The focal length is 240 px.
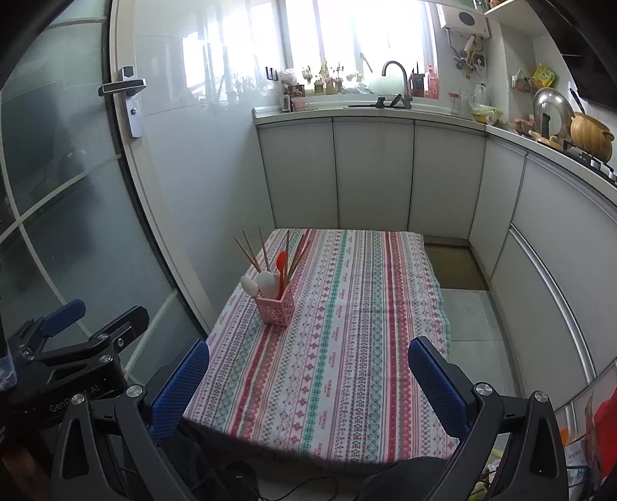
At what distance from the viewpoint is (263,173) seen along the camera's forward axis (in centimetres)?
130.4

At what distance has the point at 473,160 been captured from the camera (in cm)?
98.5

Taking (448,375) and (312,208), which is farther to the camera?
(312,208)

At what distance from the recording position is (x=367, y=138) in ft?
3.582

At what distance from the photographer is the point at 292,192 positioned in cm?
136.2

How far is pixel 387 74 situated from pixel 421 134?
48.7cm

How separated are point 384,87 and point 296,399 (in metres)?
1.589

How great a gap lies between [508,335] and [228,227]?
1311 millimetres

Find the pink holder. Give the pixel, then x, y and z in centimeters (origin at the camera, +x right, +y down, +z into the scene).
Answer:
(275, 307), at (-7.8, 13.2, 55.0)

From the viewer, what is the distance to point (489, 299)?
952mm

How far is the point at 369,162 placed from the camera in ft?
3.813

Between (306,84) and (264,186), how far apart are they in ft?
2.949

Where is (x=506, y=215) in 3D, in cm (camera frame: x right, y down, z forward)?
(87.5, -17.8, 79.1)

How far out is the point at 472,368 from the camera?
0.692 meters

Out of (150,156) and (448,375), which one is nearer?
(448,375)

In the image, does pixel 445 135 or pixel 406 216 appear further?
pixel 406 216

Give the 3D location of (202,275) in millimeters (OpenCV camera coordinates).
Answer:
(-402, 88, 842)

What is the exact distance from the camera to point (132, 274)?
424mm
